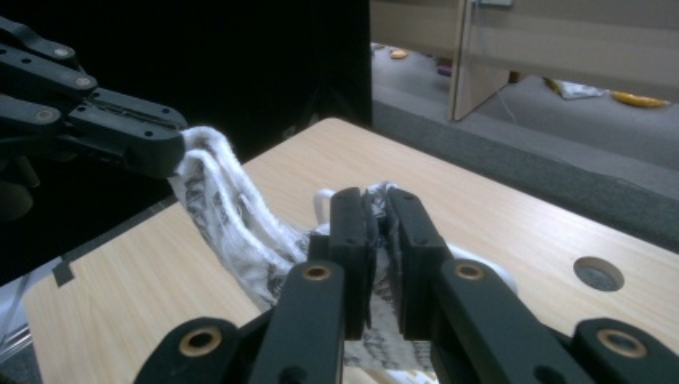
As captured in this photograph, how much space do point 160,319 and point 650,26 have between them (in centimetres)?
157.6

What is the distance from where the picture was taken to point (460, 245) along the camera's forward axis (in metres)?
0.454

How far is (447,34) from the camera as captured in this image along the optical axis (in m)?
1.640

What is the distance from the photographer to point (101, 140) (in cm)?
13.3

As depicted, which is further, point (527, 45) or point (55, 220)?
point (527, 45)

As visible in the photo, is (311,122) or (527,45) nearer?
(527,45)

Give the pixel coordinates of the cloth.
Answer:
(233, 216)

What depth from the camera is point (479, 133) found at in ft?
5.624

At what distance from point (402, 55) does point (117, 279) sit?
8.351ft

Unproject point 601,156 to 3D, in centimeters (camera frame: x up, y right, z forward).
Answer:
(15.5, 113.1, 148.9)

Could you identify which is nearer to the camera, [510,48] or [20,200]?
[20,200]

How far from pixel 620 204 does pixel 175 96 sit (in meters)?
1.631

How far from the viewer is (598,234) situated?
0.442m

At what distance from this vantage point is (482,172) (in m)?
1.506

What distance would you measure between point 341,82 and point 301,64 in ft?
0.752

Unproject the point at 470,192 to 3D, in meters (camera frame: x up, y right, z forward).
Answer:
(-0.002, 0.200, 0.530)

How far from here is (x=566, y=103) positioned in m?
1.839

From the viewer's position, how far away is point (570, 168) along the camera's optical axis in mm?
1454
